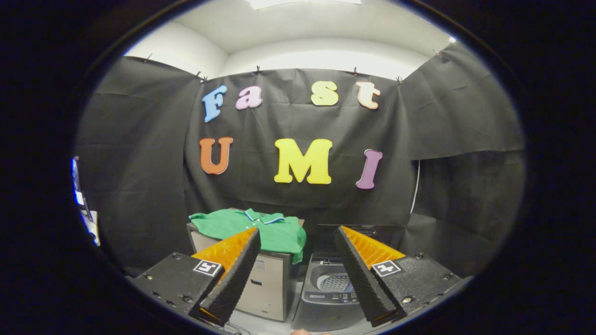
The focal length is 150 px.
What distance is the green shirt at [263, 229] from the camera at in centimeters? No need to be exact. Digits only.
Answer: 47
Camera distance of the spot at [182, 168] in centimeters? No need to be exact. Digits only.
Answer: 102
Depth of the spot at [293, 219] from the viewer in centimeters? No need to be exact. Digits only.
Answer: 61
How far away from the viewer does the spot at [179, 205] sit in centimeters? No need to be exact. Digits only.
Answer: 90
Please compare the spot at [197, 90] and the spot at [424, 159] and say which is nearer to the camera.
Answer: spot at [424, 159]
what depth is the spot at [209, 190] at
Measure in centimeters. No need to be exact. Digits only.
Answer: 102
Estimate the real-world distance between the spot at [209, 190] and the green shirt at [263, 229]. Measure in centimeters. No need to be exact. Digits only.
Answer: 78
Estimate the camera's range to the spot at [329, 179]. Measure in centimeters. No need to be exact. Digits only.
Answer: 94
